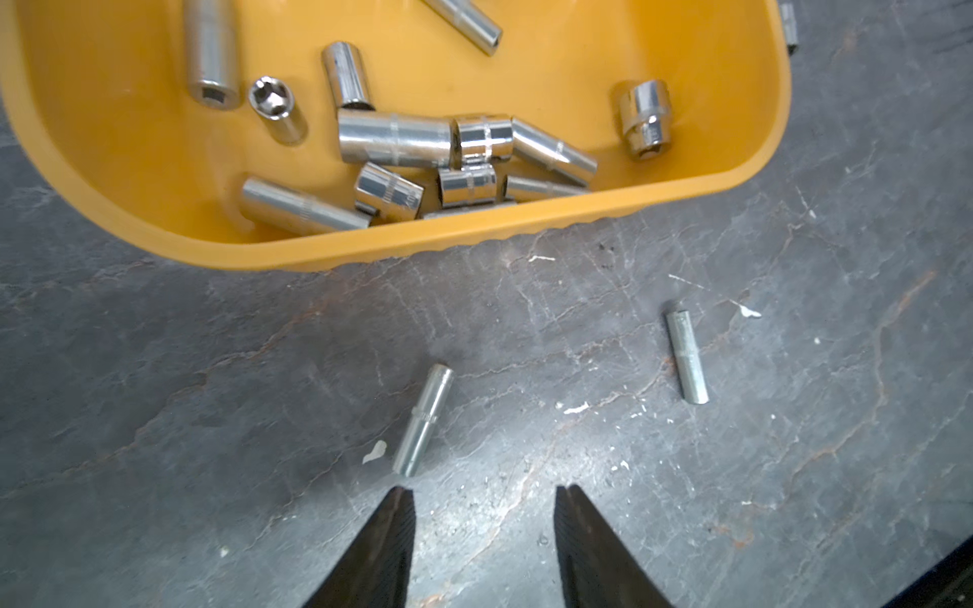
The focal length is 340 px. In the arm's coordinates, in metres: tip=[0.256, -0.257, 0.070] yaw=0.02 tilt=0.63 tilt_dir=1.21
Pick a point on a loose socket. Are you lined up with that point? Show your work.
Loose socket: pixel (423, 419)
Going straight down, the gripper lands at: (447, 440)
Offset right in the image ≈ -0.011 m
Offset up in the image ≈ 0.009 m
Image right, in the arm's axes = (cos(yaw), sin(yaw)) = (cos(0.02), sin(0.02)) = (1.000, 0.020)
Image up, in the arm's axes = (-sin(yaw), cos(yaw)) = (-0.020, 1.000)
Move = offset right × image right + offset up × image up = -0.011 × (1.000, 0.020) + 0.009 × (-0.020, 1.000) = (-0.011, 0.009) m
Target = tip + move = (0.256, -0.257) + (-0.011, 0.009) = (0.245, -0.248) m
Length of the move = √((-0.011)² + 0.009²) = 0.014 m
Lined up (within 0.02 m)? 0.014 < 0.02, so yes
